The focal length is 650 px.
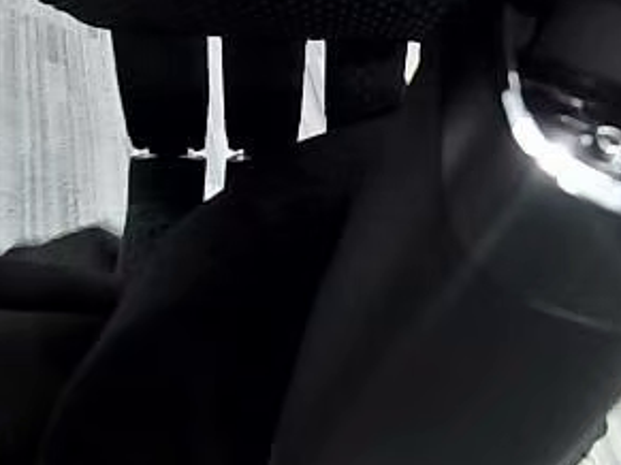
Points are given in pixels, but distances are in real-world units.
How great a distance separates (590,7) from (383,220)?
2.6 cm

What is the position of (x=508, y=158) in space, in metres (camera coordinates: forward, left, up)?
(0.051, -0.016, 0.006)

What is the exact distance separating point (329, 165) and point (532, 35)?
0.04m

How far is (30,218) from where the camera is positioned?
0.77m

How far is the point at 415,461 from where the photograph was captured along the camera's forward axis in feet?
0.22

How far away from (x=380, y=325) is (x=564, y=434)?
0.84 inches

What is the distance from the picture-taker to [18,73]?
2.773 feet

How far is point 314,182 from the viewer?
3.34 inches

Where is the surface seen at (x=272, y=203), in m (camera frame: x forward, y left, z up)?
(0.084, 0.005, 0.004)

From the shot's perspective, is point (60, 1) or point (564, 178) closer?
point (564, 178)

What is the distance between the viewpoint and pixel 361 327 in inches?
2.50

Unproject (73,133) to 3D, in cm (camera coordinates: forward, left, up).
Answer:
(85.4, 31.0, 13.2)

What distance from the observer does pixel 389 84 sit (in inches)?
4.60

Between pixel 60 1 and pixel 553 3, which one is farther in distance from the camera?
pixel 60 1

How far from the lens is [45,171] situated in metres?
0.81

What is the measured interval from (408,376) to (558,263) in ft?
0.06

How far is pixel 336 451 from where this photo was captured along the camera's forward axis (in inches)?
2.72

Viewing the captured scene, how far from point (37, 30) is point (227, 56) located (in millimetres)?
897

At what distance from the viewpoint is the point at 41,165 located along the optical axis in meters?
0.81

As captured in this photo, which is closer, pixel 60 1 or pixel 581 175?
pixel 581 175
